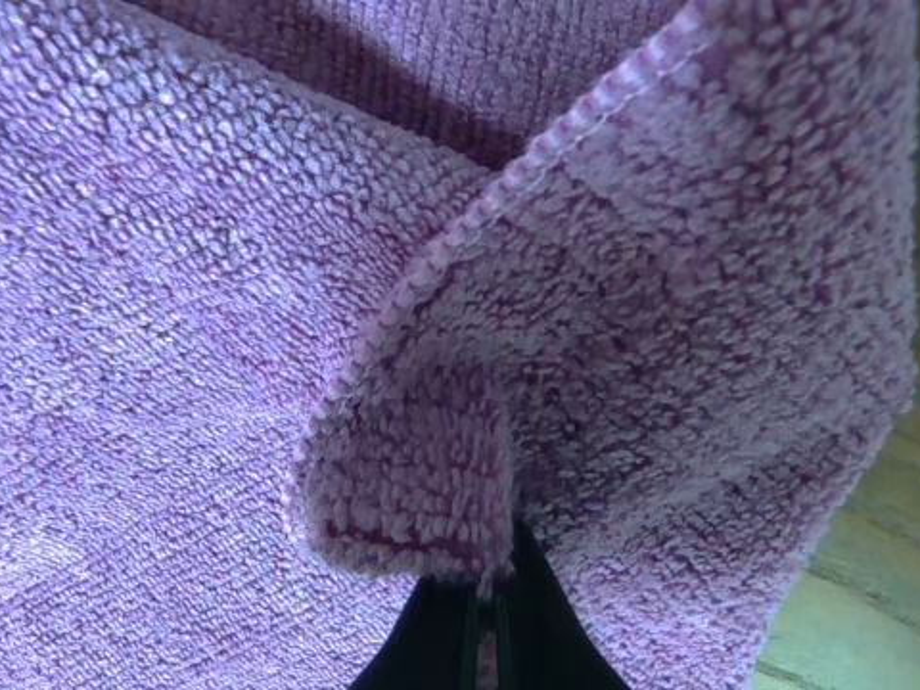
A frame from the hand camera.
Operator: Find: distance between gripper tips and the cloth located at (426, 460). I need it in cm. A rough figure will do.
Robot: 2 centimeters
